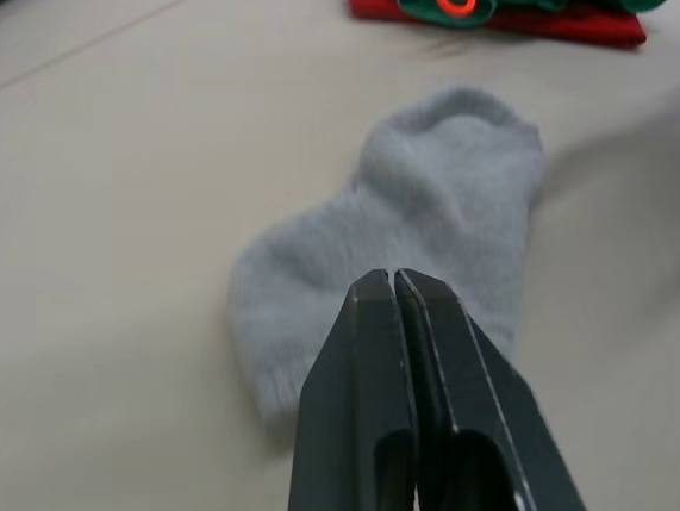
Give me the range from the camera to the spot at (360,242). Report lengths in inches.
Somewhere near 7 in.
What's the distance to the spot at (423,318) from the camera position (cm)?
Close to 7 cm.
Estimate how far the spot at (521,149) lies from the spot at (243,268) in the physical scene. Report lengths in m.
0.14 m or so.
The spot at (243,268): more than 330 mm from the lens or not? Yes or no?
No.
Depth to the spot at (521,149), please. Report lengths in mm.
212 mm from the camera.
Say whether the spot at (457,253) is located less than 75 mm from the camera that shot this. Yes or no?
No.
